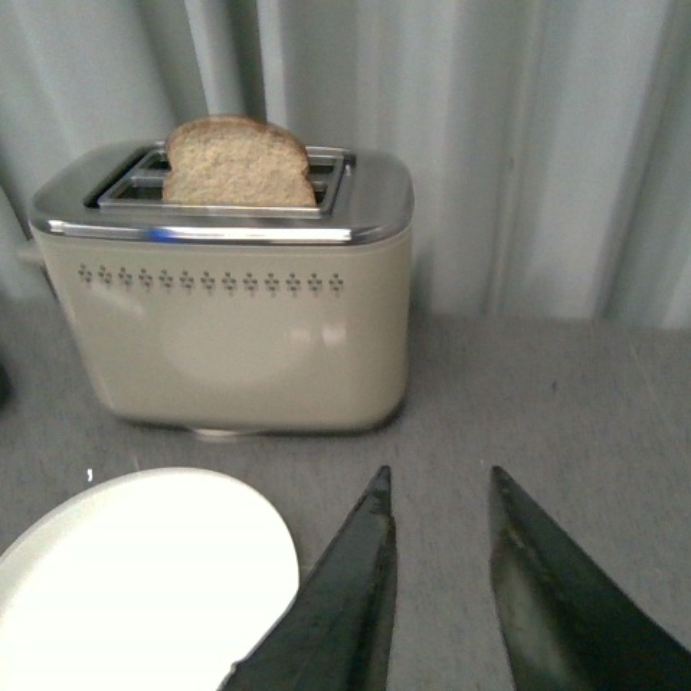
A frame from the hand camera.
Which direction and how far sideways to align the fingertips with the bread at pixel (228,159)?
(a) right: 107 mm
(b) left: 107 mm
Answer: b
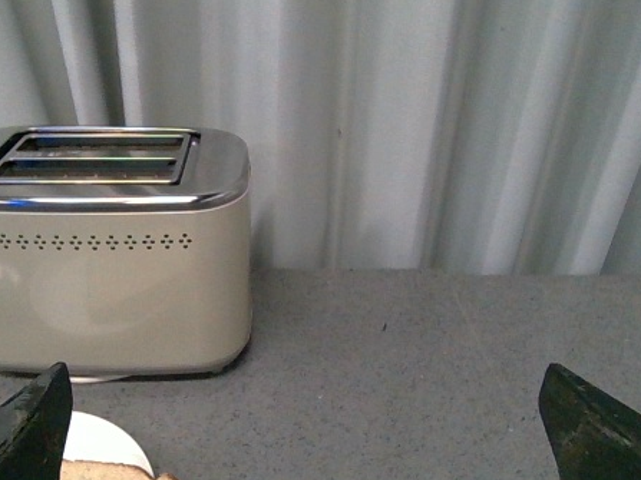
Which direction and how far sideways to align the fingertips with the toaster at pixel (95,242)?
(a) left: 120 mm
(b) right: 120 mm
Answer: a
